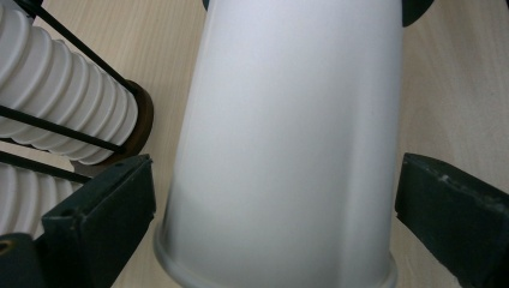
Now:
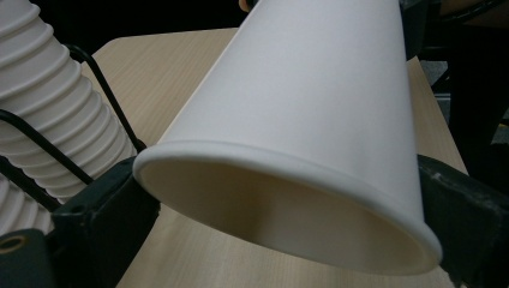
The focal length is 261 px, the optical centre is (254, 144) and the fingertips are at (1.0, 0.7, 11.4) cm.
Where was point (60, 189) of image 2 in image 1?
[72, 153]
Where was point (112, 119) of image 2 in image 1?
[91, 68]
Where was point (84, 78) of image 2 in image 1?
[36, 29]
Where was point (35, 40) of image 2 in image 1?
out of view
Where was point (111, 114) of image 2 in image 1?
[87, 63]
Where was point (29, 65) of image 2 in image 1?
out of view
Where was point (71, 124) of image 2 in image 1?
[48, 90]
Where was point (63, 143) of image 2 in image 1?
[49, 113]
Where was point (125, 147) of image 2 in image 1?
[117, 95]
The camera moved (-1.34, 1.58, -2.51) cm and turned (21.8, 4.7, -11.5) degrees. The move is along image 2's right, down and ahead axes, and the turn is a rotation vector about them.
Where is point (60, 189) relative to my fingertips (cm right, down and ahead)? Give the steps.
Same point in image 1: (72, 153)
Lens distortion: small
Without the rotation = (72, 153) rotated by (-21.8, -4.7, 11.5) degrees = (16, 217)
Disparity in x = 16 - 60 = -44 px
Pixels from centre = 16 - 254 = -238 px
Depth = (focal length · move right - pixels from centre · move ahead) / disparity = (261 · (-1.34) - (-238) · (-2.51)) / (-44) = (-349.74 - 597.38) / (-44) = -947.12 / (-44) = 21.5 cm
Right of the camera = (x - centre x) · depth / focal length = (60 - 254) · 21.5 / 261 = -16.0 cm
Down from the camera = (y - centre y) · depth / focal length = (189 - 144) · 21.5 / 261 = 3.7 cm
Offset = (right, down, depth) - fingertips = (-16.0, 3.7, 21.5) - (1.0, 0.7, 11.4) = (-17.0, 3.0, 10.1) cm
Would closing now pinch that exact spot? no
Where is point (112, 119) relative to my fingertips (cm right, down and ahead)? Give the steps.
Same point in image 1: (91, 68)
Lens distortion: small
Without the rotation = (91, 68) rotated by (-21.8, -4.7, 11.5) degrees = (79, 135)
Disparity in x = 79 - 112 = -33 px
Pixels from centre = 79 - 254 = -175 px
Depth = (focal length · move right - pixels from centre · move ahead) / disparity = (261 · (-1.34) - (-175) · (-2.51)) / (-33) = (-349.74 - 439.25) / (-33) = -788.99 / (-33) = 23.9 cm
Right of the camera = (x - centre x) · depth / focal length = (112 - 254) · 23.9 / 261 = -13.0 cm
Down from the camera = (y - centre y) · depth / focal length = (119 - 144) · 23.9 / 261 = -2.3 cm
Offset = (right, down, depth) - fingertips = (-13.0, -2.3, 23.9) - (1.0, 0.7, 11.4) = (-14.0, -3.0, 12.5) cm
Would closing now pinch that exact spot? no
